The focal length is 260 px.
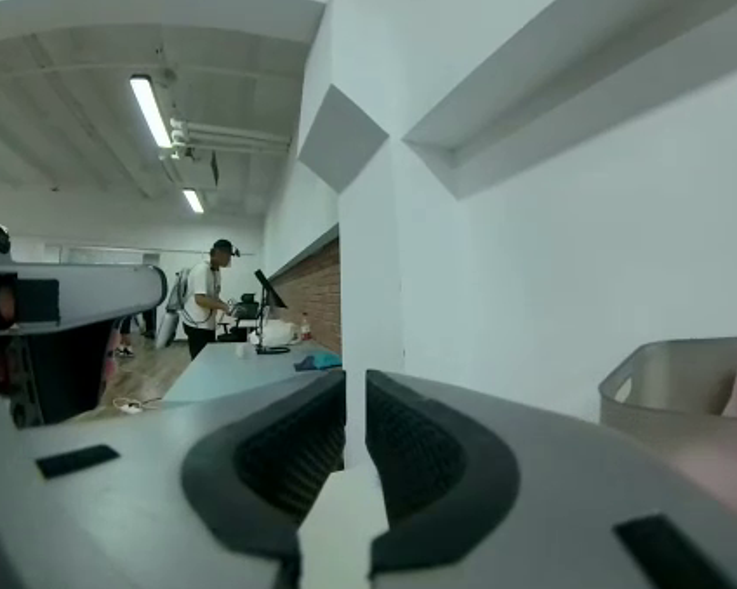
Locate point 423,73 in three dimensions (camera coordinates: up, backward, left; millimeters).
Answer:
(479, -450, -129)

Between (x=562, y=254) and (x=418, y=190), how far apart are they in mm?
334

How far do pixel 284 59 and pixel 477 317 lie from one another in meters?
2.36

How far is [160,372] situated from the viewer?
294.5 centimetres

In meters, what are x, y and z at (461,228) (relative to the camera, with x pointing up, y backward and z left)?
(0.158, -0.615, -0.231)

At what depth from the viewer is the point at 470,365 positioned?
24.04 inches

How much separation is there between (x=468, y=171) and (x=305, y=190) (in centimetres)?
136.3

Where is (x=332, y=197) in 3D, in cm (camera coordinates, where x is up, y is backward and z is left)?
(44.3, -113.4, 16.3)

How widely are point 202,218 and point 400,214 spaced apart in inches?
216.67

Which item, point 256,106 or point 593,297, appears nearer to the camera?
point 593,297

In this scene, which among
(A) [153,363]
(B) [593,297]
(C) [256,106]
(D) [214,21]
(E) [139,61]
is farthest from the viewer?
(A) [153,363]

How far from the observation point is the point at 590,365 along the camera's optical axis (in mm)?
366

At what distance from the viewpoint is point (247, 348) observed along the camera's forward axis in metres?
1.50

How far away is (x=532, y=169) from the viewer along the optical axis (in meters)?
0.43

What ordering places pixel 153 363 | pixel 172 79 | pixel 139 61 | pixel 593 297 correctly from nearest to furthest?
pixel 593 297, pixel 139 61, pixel 172 79, pixel 153 363

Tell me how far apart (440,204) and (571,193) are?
29.3 cm

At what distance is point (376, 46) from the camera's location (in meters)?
0.55

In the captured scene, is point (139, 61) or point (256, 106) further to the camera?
point (256, 106)

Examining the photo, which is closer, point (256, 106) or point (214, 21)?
point (214, 21)

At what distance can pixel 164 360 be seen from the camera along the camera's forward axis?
3.42 meters

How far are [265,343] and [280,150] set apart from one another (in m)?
2.19

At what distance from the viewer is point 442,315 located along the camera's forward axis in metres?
0.58

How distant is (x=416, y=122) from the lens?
496 mm
